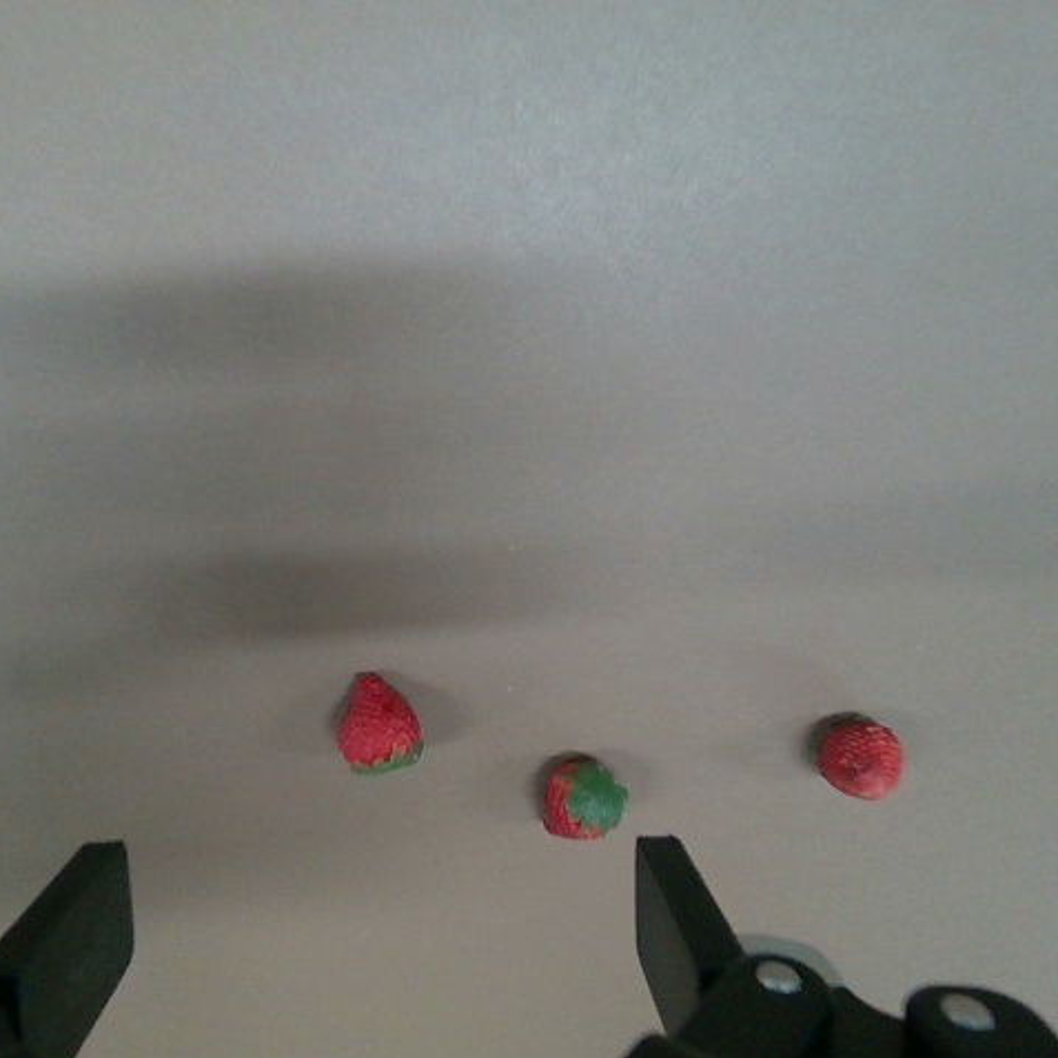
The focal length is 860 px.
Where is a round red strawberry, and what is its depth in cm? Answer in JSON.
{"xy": [863, 755], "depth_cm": 32.5}
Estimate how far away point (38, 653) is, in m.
0.334
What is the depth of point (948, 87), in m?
0.270
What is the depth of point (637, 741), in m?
0.349
